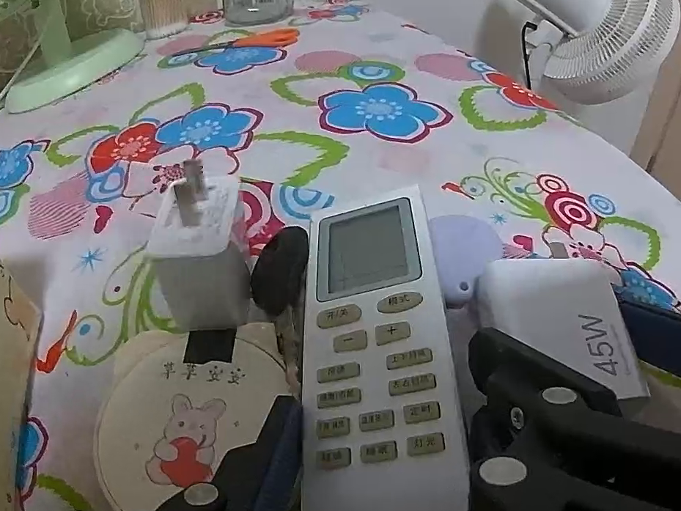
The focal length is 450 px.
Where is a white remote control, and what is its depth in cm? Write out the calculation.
Pixel: (380, 348)
Edges: (301, 365), (453, 364)
Size in pixels = sqrt((453 - 301)^2 + (365 - 364)^2) = 152 px
Real size ≈ 4.0 cm
Depth = focal length * real size / size in pixels = 450 * 4.0 / 152 = 11.8 cm
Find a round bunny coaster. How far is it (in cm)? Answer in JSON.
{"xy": [182, 414], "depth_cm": 12.8}
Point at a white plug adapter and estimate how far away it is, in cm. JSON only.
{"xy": [200, 260], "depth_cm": 12.6}
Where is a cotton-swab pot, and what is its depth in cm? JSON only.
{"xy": [160, 4], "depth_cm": 39.1}
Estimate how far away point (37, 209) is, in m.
0.210
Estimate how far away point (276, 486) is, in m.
0.084
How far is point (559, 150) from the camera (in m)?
0.245
